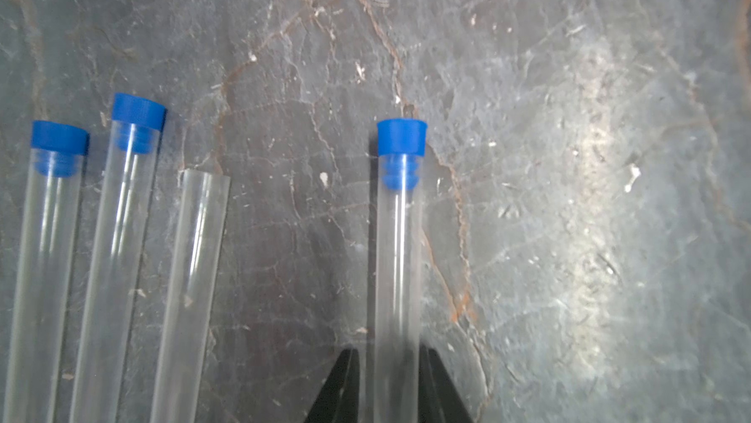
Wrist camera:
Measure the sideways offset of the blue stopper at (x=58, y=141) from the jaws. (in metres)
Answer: Estimate: 0.141 metres to the left.
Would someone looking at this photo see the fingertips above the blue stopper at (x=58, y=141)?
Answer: No.
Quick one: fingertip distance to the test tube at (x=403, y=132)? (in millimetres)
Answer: Something like 73 millimetres.
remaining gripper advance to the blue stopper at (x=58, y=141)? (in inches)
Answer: Roughly 2.3 inches.
